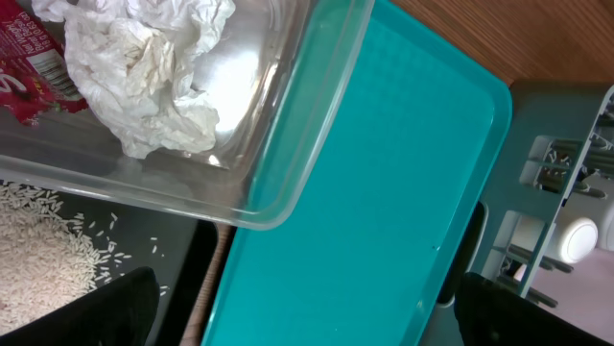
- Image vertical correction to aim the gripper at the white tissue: up
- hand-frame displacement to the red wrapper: left by 15cm, up by 4cm and forward by 10cm
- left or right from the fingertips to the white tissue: left
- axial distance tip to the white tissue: 12cm
